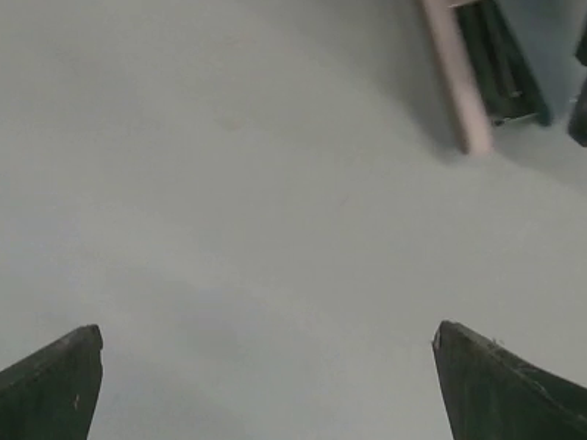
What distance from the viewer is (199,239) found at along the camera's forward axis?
11.21 inches

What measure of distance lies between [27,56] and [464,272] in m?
0.242

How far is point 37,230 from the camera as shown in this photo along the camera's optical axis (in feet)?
0.965

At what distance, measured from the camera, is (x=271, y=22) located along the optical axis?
10.78 inches

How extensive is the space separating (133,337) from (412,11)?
0.686 ft

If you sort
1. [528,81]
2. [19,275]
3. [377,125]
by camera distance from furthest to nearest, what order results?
[19,275]
[377,125]
[528,81]

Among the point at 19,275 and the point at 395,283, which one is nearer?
the point at 395,283

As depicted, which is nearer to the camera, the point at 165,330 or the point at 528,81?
the point at 528,81

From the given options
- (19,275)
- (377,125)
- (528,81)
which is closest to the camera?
(528,81)

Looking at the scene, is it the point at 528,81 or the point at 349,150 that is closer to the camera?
the point at 528,81

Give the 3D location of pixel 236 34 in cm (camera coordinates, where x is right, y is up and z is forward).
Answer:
(-2.8, 8.8, 27.6)

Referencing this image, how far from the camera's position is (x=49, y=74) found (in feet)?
0.945

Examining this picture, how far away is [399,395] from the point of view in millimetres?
281

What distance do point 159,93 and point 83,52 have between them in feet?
0.147

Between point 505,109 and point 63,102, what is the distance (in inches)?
8.30

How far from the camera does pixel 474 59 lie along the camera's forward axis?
0.832ft

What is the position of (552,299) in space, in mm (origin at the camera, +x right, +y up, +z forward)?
(121, -37, 271)

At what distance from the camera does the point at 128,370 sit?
293mm

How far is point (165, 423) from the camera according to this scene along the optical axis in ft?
0.964

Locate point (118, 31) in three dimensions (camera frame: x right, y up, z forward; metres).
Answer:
(-0.086, 0.092, 0.282)

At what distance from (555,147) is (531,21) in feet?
0.188

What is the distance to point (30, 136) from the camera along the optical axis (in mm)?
292

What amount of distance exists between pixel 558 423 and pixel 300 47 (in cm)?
22.5
